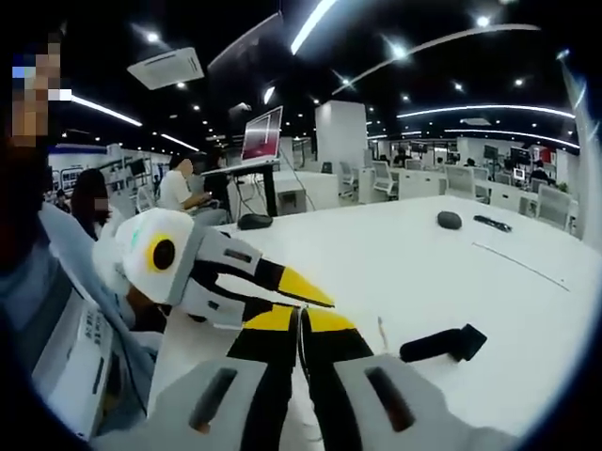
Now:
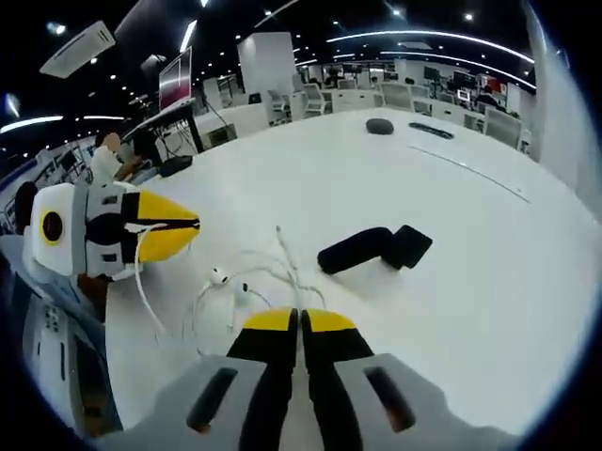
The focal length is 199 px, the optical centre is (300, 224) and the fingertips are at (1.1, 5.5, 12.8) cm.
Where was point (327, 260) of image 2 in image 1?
[406, 352]
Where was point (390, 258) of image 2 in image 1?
[455, 353]
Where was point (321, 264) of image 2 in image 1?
[401, 353]
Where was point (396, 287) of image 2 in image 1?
[456, 377]
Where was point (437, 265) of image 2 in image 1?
[491, 360]
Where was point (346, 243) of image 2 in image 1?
[424, 341]
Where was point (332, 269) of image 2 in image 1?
[409, 359]
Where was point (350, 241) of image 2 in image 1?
[428, 339]
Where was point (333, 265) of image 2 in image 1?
[410, 356]
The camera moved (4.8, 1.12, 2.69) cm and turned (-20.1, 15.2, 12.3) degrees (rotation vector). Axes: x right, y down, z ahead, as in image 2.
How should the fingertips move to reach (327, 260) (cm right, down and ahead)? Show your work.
Match in image 1: (406, 352)
Lens distortion: too large to triangulate
Depth ≈ 14.6 cm
Right of the camera = (x - centre x) · depth / focal length = (327 - 300) · 14.6 / 199 = 2.0 cm
Down from the camera = (y - centre y) · depth / focal length = (260 - 224) · 14.6 / 199 = 2.6 cm
Offset = (right, down, depth) - fingertips = (2.0, 2.6, 14.6) - (1.1, 5.5, 12.8) = (0.9, -2.9, 1.8) cm
Between the fingers? no
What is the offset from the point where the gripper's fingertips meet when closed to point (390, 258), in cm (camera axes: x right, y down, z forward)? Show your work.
Match in image 1: (455, 353)
Lens distortion: too large to triangulate
Depth ≈ 14.7 cm
Right of the camera ≈ 7.3 cm
Down from the camera ≈ 2.8 cm
Offset = (right, down, depth) - fingertips = (7.3, 2.8, 14.7) - (1.1, 5.5, 12.8) = (6.2, -2.7, 1.9) cm
Between the fingers? no
